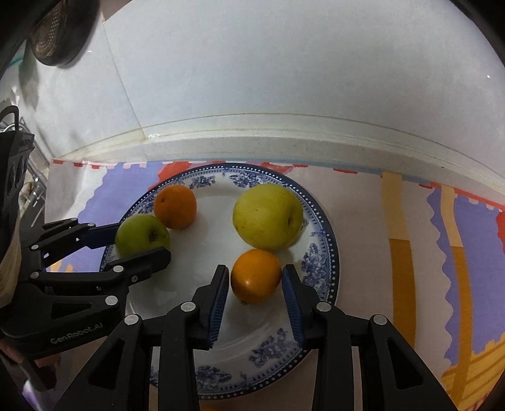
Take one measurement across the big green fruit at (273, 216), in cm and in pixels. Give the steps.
Real size ≈ 4.8 cm
Edge pixels: (233, 210), (302, 222)
Size in the image = sqrt((302 - 233)^2 + (222 - 210)^2) = 70 px
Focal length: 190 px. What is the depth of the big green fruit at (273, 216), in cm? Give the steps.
Depth = focal length * real size / size in the image = 190 * 4.8 / 70 = 13.0 cm
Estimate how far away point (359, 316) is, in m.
0.109
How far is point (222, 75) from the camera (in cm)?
14.9
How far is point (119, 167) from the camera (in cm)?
26.2
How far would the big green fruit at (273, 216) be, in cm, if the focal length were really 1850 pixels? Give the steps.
Depth = focal length * real size / size in the image = 1850 * 4.8 / 70 = 126.9 cm
